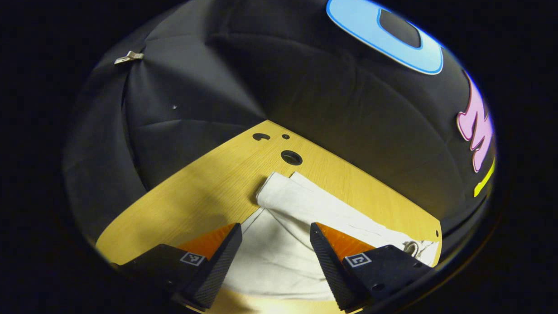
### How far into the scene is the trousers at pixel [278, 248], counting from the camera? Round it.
I'd estimate 15 centimetres.

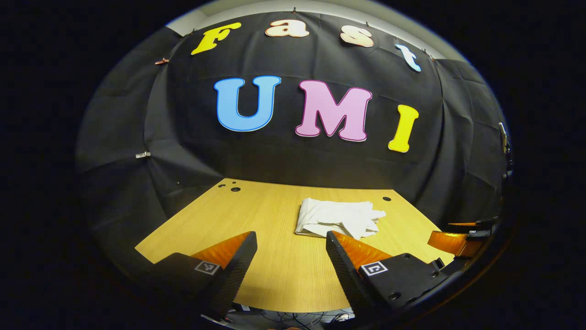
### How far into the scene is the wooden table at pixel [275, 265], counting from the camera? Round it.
I'd estimate 31 centimetres.

